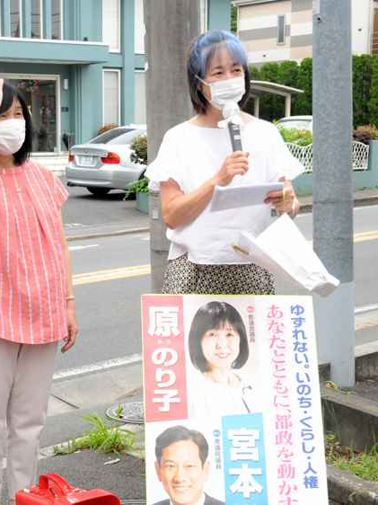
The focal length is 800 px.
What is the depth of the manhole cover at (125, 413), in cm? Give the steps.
Edges: (105, 413), (144, 413)
Physical span ≈ 23.6 cm
Span in the image = 144 - 105 = 39 px
Depth = focal length × physical span / span in the image = 800 × 23.6 / 39 = 484.1 cm
